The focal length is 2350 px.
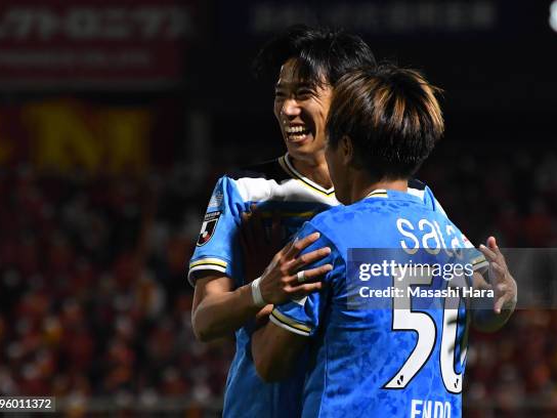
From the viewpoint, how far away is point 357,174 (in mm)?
5507

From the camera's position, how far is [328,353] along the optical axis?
534 cm

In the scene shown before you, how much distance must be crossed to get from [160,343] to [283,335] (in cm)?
1817

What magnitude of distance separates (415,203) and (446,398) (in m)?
0.46

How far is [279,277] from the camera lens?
534 centimetres

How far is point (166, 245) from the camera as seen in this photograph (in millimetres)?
27789

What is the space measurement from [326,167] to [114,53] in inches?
960

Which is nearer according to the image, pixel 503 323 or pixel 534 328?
pixel 503 323

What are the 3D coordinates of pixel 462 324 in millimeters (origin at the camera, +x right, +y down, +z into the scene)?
(443, 277, 5658)

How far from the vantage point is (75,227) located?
2958 centimetres

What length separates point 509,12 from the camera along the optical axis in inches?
1103

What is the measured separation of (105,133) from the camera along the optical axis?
3239 centimetres

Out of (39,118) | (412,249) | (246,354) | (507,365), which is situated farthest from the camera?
(39,118)

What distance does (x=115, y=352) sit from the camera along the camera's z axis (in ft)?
75.4

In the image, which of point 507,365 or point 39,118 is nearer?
point 507,365

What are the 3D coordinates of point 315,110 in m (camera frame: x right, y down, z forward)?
(0.10, -0.27, 6.48)

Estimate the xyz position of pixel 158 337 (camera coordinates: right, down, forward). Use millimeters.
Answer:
(-1210, 1292, 23647)

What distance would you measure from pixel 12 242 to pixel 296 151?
22.0 metres

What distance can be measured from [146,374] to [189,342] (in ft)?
2.36

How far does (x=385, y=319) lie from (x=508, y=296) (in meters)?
0.73

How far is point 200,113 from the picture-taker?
31.7 m

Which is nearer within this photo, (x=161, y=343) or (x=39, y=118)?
(x=161, y=343)

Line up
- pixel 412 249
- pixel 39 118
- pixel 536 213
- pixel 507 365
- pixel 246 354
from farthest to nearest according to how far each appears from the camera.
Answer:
pixel 39 118, pixel 536 213, pixel 507 365, pixel 246 354, pixel 412 249
